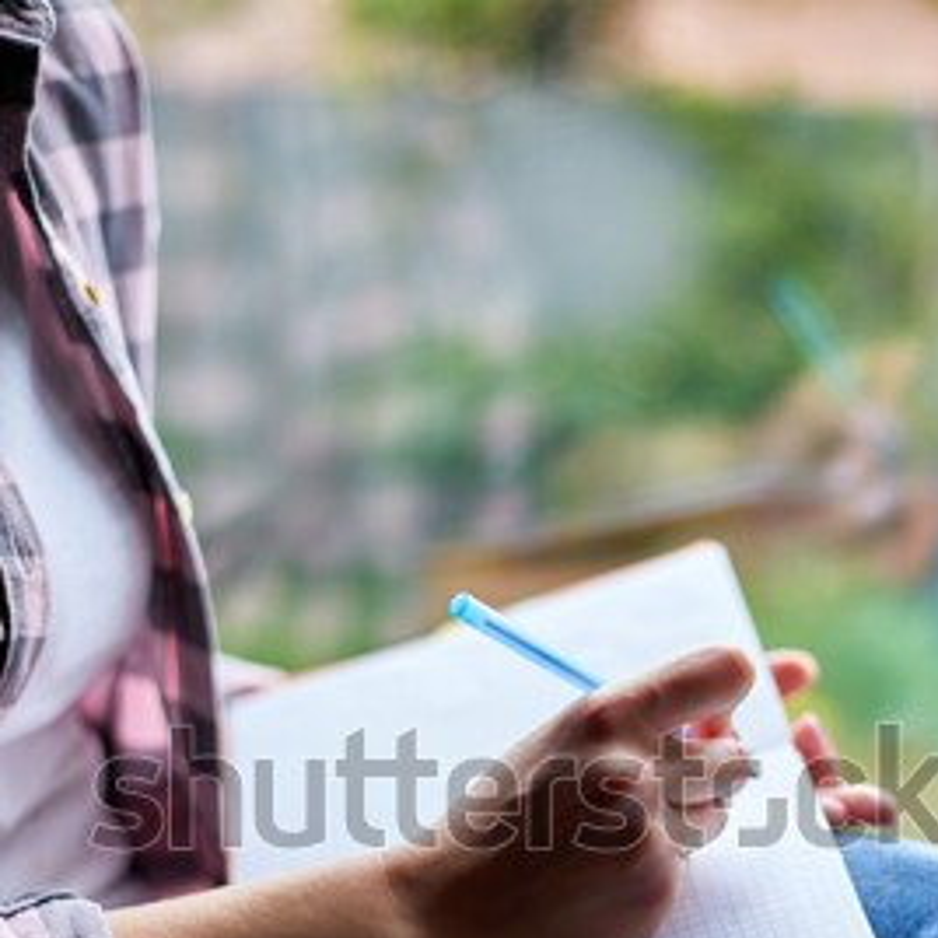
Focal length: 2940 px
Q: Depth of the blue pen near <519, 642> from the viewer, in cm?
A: 85.2
